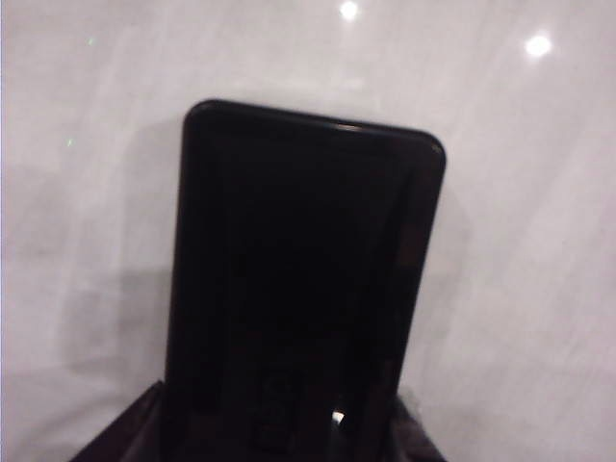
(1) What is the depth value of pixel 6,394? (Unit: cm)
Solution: Around 13.8 centimeters.
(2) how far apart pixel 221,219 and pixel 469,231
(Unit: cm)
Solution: Around 7.0 centimeters.
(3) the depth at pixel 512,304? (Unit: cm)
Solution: Around 12.6 centimeters.
